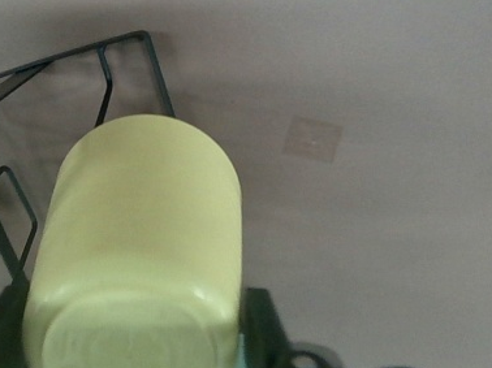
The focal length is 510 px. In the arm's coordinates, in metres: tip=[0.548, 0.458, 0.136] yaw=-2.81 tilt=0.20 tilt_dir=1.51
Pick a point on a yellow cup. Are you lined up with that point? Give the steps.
Yellow cup: at (132, 329)
Spot straight below the gripper: (140, 310)
Error right in the picture ≈ 0.003 m
Error up in the picture ≈ 0.019 m (measured parallel to the ground, though from here the point appears below the landing spot)
Picture right, in the arm's axes = (cos(yaw), sin(yaw)) = (cos(-2.81), sin(-2.81)) = (-0.946, -0.326)
Picture up, in the arm's axes = (-sin(yaw), cos(yaw)) = (0.326, -0.946)
Move = error right × picture right + error up × picture up = 0.003 × (-0.946, -0.326) + 0.019 × (0.326, -0.946) = (0.003, -0.019) m
Target = tip + move = (0.548, 0.458) + (0.003, -0.019) = (0.551, 0.439) m
Length of the move = √(0.003² + (-0.019)²) = 0.019 m
Lined up (within 0.02 m)? 0.019 < 0.02, so yes
